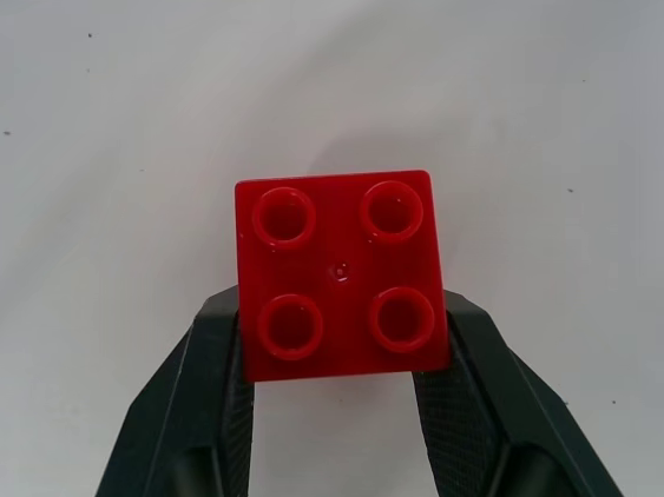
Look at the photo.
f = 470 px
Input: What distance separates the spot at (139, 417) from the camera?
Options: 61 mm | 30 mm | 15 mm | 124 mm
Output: 61 mm
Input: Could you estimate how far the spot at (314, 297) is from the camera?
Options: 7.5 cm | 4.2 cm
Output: 7.5 cm
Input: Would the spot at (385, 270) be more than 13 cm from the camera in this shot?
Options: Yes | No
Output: No
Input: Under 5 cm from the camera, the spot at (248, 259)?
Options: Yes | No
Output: No
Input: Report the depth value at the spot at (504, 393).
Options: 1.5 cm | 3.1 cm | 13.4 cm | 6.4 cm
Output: 6.4 cm
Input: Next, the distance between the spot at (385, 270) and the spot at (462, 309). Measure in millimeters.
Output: 17 mm.
